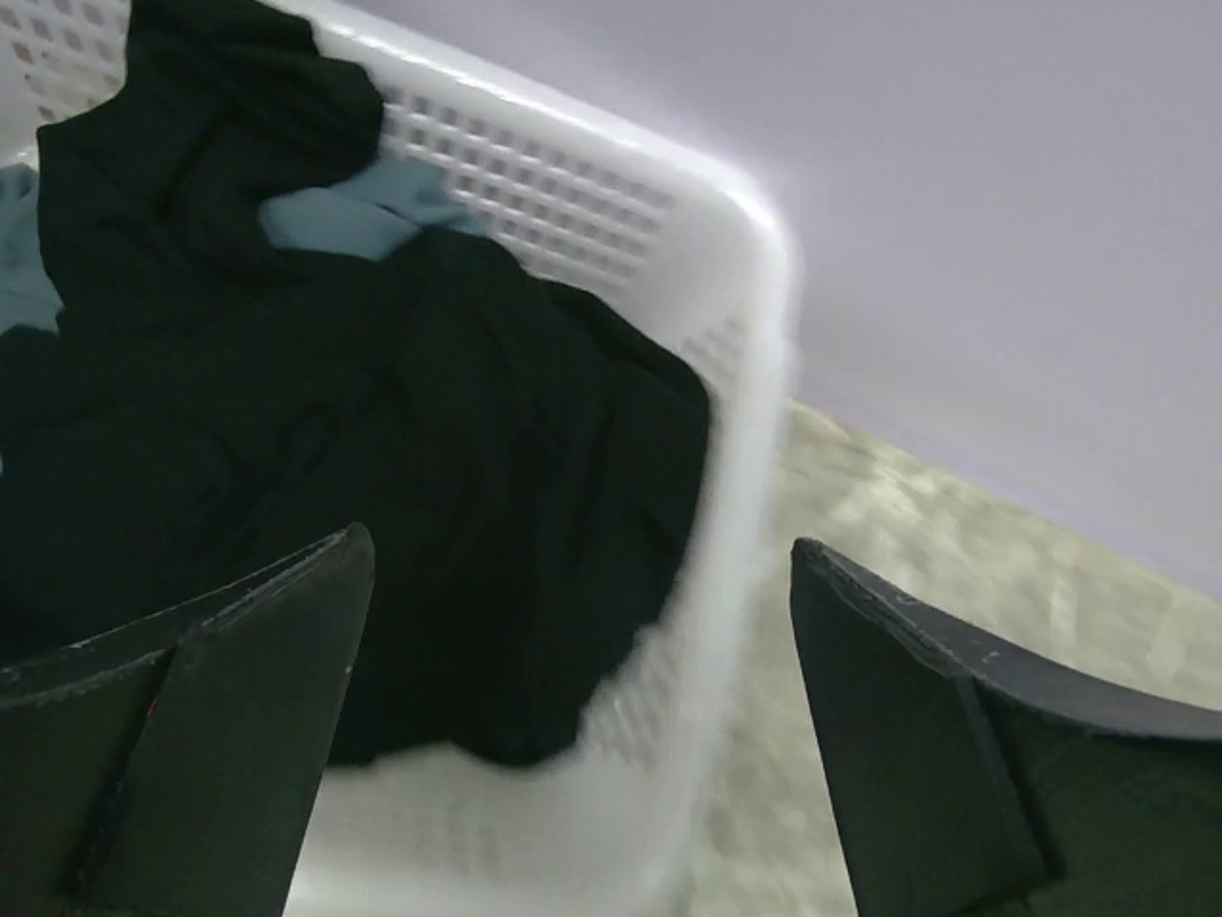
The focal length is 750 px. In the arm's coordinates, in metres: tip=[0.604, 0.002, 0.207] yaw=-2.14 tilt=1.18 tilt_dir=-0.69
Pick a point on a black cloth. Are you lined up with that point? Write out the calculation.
Black cloth: pixel (235, 400)
Where the gripper would land, going straight down: (500, 600)
Offset right in the image: about -0.084 m
Offset up in the image: about 0.054 m
Image right, in the arm's axes = (cos(yaw), sin(yaw)) = (cos(-2.14), sin(-2.14)) = (-0.539, -0.842)
Image up, in the arm's axes = (-sin(yaw), cos(yaw)) = (0.842, -0.539)
Move = offset right * image right + offset up * image up = -0.084 * (-0.539, -0.842) + 0.054 * (0.842, -0.539) = (0.091, 0.042) m
New position = tip + move = (0.604, 0.002) + (0.091, 0.042) = (0.695, 0.044) m
Distance to move = sqrt(0.091^2 + 0.042^2) = 0.100 m
Lined up (within 0.02 m)? 0.100 >= 0.02, so no
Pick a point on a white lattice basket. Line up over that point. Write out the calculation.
White lattice basket: pixel (608, 209)
Where the gripper would land, going straight down: (500, 600)
Offset right in the image: about 0.033 m
Offset up in the image: about 0.151 m
Image right, in the arm's axes = (cos(yaw), sin(yaw)) = (cos(-2.14), sin(-2.14)) = (-0.539, -0.842)
Image up, in the arm's axes = (-sin(yaw), cos(yaw)) = (0.842, -0.539)
Move = offset right * image right + offset up * image up = 0.033 * (-0.539, -0.842) + 0.151 * (0.842, -0.539) = (0.109, -0.109) m
New position = tip + move = (0.604, 0.002) + (0.109, -0.109) = (0.713, -0.107) m
Distance to move = sqrt(0.109^2 + (-0.109)^2) = 0.154 m
Lined up to begin with (within 0.02 m)? 0.154 >= 0.02, so no
